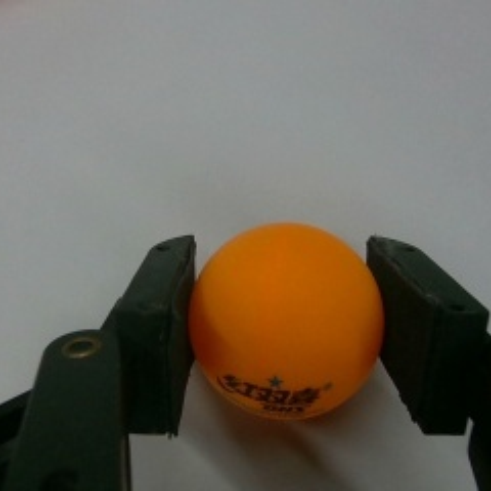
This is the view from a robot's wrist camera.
the orange ball at pixel (285,314) grip opening - 3.4 centimetres
